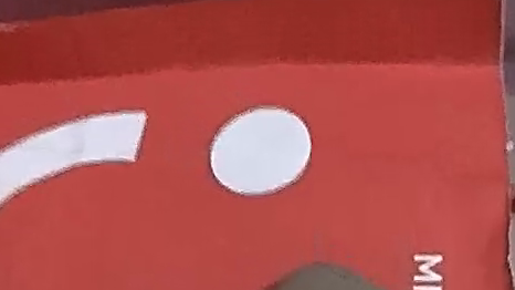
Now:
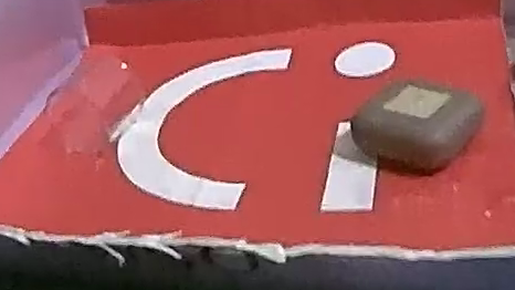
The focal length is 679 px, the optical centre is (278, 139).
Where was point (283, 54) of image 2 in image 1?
[134, 126]
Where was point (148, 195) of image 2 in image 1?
out of view
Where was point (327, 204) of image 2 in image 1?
out of view
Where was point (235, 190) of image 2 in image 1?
out of view
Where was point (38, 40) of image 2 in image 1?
out of view
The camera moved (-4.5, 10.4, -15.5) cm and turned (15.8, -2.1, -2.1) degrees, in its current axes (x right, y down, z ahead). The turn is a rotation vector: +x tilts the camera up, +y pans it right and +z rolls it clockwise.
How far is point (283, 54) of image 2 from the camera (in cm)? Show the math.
Match in image 1: (134, 126)
Lens distortion: small
Without the rotation = (134, 126) rotated by (-15.8, 2.1, 2.1) degrees = (153, 311)
Disparity in y = 311 − 54 = 257 px
Pixels from centre = 311 − 139 = 172 px
Depth = (focal length × move down − pixels from centre × move ahead) ÷ disparity = (679 × 10.4 − 172 × (-15.5)) ÷ 257 = (7061.6 − (-2666)) ÷ 257 = 9727.6 ÷ 257 = 37.9 cm
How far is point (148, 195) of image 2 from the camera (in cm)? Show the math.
Match in image 1: out of view, so can't triangulate
Depth ≈ 29.2 cm
